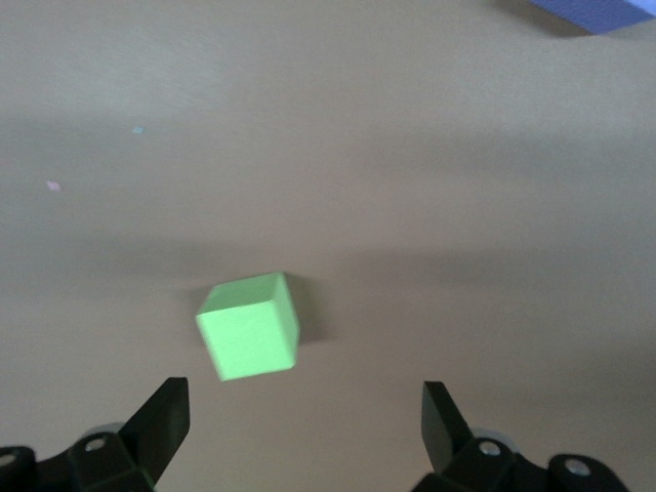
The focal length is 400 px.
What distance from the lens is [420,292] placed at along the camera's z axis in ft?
1.17

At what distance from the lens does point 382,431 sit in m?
0.41

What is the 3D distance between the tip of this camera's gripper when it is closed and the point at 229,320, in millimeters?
152

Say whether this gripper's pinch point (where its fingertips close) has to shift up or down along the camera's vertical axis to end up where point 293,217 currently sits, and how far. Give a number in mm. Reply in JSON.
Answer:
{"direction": "up", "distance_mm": 90}

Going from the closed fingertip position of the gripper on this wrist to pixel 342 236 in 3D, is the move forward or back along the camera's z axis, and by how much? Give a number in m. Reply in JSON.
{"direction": "forward", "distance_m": 0.176}

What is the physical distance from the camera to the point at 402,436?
40.9 cm

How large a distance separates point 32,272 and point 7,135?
0.388 feet

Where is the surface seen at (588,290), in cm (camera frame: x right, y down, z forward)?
(23.1, 3.6, 35.3)

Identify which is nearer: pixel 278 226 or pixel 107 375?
pixel 278 226

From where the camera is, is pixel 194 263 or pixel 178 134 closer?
pixel 178 134

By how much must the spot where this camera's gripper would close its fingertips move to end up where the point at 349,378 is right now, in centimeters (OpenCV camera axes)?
(2.8, 6.3, 22.3)

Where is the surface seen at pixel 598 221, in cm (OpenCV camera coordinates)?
(22.5, -2.4, 33.2)

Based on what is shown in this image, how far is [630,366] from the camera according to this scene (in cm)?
37.9

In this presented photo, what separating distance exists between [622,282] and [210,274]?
1.203ft

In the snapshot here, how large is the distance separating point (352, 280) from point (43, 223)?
271mm

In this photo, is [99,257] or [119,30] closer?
[119,30]

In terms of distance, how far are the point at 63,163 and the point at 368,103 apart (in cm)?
25.2

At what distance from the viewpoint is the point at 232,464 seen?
1.395 feet

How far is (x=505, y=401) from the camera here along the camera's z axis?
1.291 feet

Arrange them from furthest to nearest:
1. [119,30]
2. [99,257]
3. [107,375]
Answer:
[107,375] > [99,257] > [119,30]

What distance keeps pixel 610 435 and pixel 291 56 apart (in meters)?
0.47

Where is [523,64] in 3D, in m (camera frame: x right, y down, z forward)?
(0.143, -0.139, 0.294)

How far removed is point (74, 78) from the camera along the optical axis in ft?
0.98

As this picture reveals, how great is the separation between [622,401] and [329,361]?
0.29m

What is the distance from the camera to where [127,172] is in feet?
1.06

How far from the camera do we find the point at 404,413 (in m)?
0.40

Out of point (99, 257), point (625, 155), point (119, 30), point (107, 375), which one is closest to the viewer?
point (119, 30)
